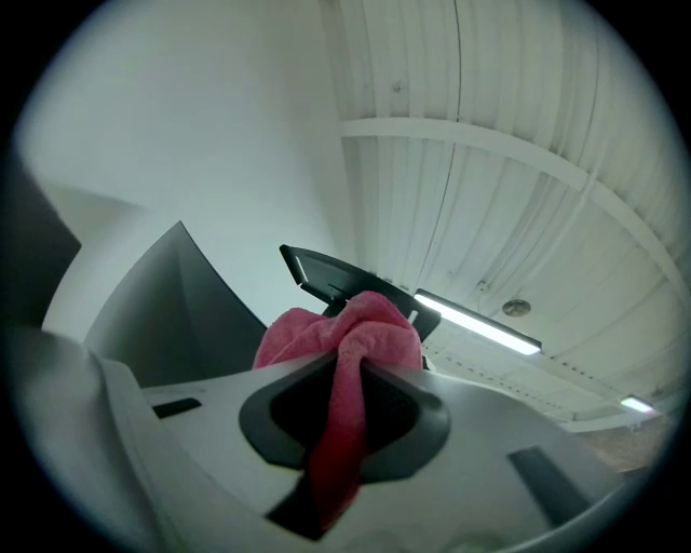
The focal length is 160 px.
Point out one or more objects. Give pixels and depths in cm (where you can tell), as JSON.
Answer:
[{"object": "cloth", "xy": [351, 340], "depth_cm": 10.5}, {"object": "screen", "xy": [184, 292]}]

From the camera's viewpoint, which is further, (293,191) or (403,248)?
(403,248)

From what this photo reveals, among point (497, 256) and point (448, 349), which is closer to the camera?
point (497, 256)

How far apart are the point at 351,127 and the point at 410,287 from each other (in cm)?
164.8

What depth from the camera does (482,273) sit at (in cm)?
114.2

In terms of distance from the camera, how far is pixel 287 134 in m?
0.629

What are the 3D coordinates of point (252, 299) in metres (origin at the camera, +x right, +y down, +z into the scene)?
(-0.563, 0.153, 0.882)

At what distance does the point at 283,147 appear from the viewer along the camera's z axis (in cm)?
65.0

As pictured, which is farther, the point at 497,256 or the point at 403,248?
the point at 403,248

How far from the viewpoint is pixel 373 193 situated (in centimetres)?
128.9

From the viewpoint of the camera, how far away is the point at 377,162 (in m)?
1.065

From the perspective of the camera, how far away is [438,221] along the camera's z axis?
43.84 inches

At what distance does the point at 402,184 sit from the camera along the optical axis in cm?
108.3

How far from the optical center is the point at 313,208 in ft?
3.293

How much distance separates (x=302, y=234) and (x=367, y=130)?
774mm

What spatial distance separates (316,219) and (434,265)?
1.115 meters

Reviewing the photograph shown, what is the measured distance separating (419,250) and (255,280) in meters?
1.330

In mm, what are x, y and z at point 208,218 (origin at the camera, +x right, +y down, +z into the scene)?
(-568, -227, 534)
